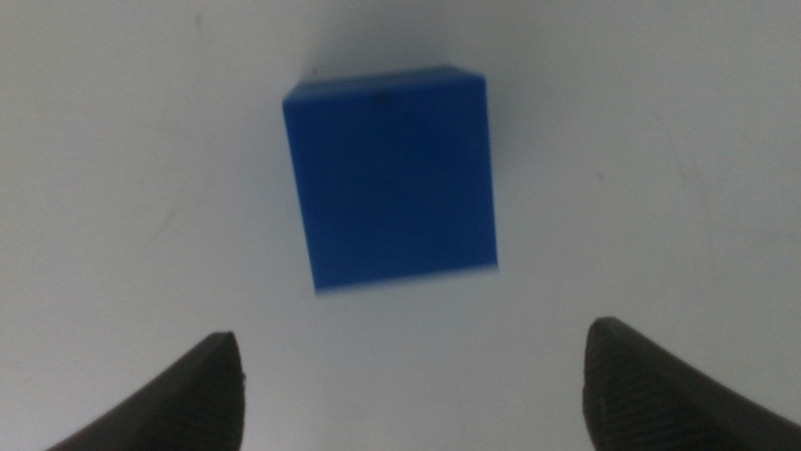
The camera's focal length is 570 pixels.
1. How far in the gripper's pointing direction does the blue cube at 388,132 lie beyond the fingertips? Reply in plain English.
The along-axis distance from the fingertips to the blue cube at 388,132 works out to 3.2 centimetres.
